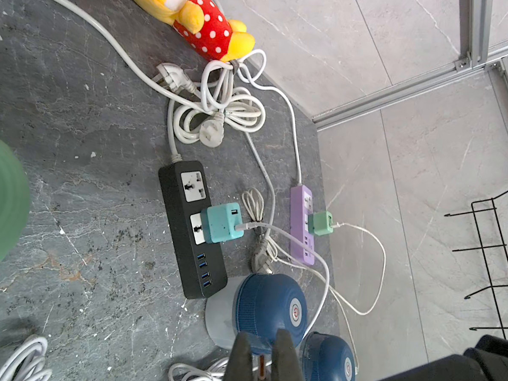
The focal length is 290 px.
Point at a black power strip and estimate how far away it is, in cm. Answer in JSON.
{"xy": [200, 260], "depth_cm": 34.5}
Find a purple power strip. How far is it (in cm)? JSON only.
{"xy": [299, 192], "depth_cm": 62.6}
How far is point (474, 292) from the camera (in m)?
0.635
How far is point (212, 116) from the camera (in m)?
0.420
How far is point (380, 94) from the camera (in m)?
0.815
